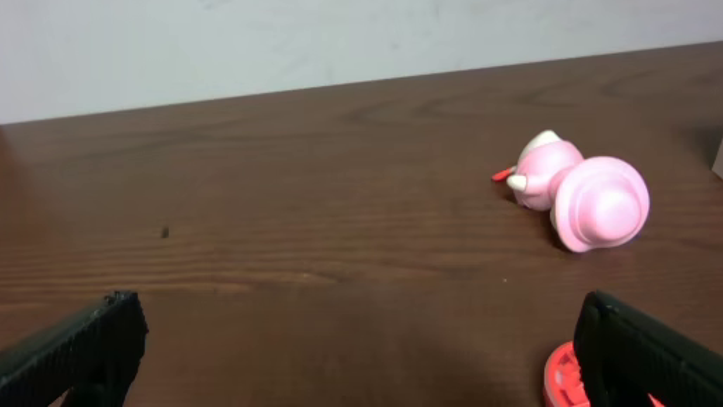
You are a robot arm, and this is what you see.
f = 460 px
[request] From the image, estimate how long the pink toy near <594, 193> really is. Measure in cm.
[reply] 9.6 cm
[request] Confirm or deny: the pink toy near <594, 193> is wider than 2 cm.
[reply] yep
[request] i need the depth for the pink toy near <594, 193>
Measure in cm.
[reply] 29.3 cm
